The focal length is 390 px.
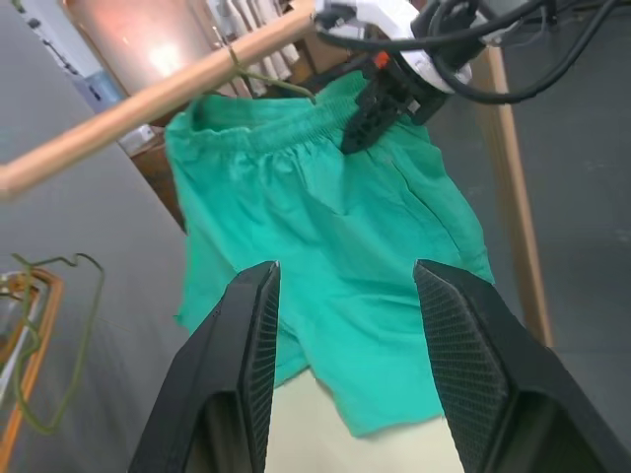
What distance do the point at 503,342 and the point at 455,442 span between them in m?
0.028

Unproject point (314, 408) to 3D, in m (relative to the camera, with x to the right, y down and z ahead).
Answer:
(-0.001, 0.175, 0.400)

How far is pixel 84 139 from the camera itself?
378mm

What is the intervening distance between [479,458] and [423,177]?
0.310m

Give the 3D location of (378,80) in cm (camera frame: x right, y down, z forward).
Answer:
(4.8, -12.3, 29.8)

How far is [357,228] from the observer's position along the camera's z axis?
0.372 metres

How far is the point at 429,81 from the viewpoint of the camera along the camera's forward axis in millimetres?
266

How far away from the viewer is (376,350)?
1.252 ft

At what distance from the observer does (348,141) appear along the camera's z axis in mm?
342

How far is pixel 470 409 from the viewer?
71 mm

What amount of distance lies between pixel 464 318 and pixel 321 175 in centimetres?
30.1

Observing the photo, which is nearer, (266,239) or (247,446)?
(247,446)

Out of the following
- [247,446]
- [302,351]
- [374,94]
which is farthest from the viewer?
[302,351]

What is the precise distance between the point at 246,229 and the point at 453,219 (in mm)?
200

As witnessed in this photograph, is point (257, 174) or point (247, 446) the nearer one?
point (247, 446)

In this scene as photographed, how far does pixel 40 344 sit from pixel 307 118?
1.444 ft

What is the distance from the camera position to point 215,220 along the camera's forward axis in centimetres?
39.0

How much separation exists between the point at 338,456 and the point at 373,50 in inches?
13.20

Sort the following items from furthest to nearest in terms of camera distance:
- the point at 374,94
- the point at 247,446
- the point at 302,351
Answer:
the point at 302,351
the point at 374,94
the point at 247,446

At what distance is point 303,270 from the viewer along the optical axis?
402 mm

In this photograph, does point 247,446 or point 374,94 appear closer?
point 247,446

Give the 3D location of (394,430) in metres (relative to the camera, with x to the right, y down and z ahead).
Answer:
(0.070, 0.169, 0.341)

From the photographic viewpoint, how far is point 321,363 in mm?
389
